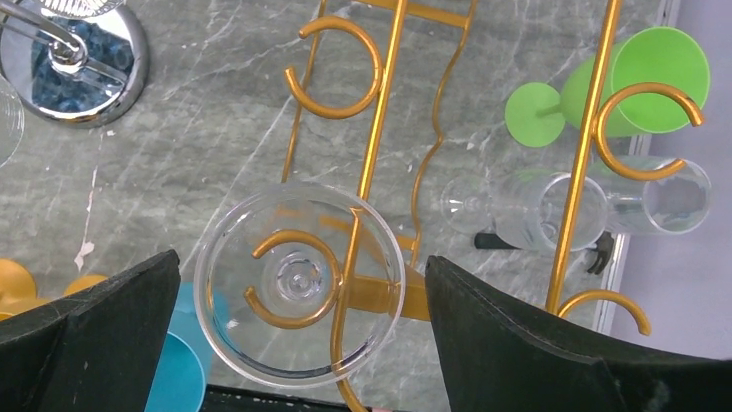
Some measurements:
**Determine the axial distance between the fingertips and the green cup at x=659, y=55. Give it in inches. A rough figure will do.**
10

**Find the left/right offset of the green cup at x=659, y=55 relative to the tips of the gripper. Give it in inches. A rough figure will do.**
right: 11

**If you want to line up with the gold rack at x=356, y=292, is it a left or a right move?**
right

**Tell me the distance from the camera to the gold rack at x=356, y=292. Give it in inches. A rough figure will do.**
6

